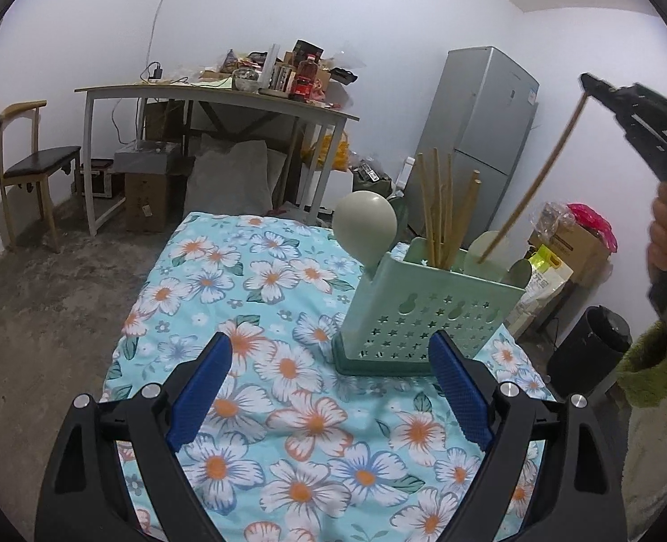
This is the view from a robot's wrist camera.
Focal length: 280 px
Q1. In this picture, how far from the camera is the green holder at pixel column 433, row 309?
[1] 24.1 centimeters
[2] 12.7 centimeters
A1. 1

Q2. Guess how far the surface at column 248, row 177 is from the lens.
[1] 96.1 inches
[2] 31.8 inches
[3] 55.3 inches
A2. 3

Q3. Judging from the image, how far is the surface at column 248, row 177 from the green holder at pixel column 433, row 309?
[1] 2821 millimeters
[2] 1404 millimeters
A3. 2

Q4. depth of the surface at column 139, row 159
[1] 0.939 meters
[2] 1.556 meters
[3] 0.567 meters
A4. 1

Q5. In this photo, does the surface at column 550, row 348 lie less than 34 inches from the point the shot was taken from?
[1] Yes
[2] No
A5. 2

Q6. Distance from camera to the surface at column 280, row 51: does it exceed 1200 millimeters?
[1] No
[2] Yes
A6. 2

